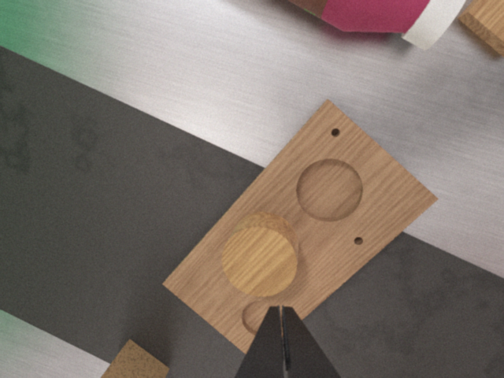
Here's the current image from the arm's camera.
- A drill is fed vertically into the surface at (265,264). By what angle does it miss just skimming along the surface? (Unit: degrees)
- approximately 90 deg
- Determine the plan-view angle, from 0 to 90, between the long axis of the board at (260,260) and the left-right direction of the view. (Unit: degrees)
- approximately 50 deg
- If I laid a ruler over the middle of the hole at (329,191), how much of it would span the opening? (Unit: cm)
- approximately 3.9 centimetres
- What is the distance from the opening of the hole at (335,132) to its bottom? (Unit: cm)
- approximately 0.9 centimetres
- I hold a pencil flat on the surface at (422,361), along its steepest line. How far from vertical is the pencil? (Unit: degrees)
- approximately 90 deg
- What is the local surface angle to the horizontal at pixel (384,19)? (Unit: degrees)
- approximately 59 deg
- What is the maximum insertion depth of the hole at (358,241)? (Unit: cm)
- approximately 1.1 centimetres
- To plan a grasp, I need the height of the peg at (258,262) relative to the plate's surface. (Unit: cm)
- approximately 2.7 centimetres
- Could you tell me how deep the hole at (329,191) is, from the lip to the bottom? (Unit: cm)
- approximately 0.8 centimetres
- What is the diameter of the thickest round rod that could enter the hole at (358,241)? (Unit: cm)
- approximately 0.5 centimetres
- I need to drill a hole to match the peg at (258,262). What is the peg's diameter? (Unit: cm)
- approximately 4.3 centimetres
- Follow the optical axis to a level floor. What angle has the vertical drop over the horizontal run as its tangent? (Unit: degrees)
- approximately 73 deg
